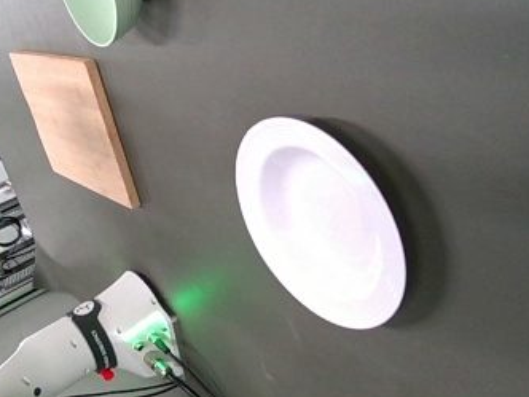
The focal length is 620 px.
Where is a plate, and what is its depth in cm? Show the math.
Pixel: (321, 220)
Opposite edges: (255, 125), (386, 322)
Apparent span = √((386 - 255)² + (322 - 125)²) = 237 px
Real span ≈ 21.8 cm
Distance from the camera = focal length × real span / apparent span = 620 × 21.8 / 237 = 57.0 cm
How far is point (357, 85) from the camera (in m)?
0.501
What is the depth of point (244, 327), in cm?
87.4
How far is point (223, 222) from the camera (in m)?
0.786
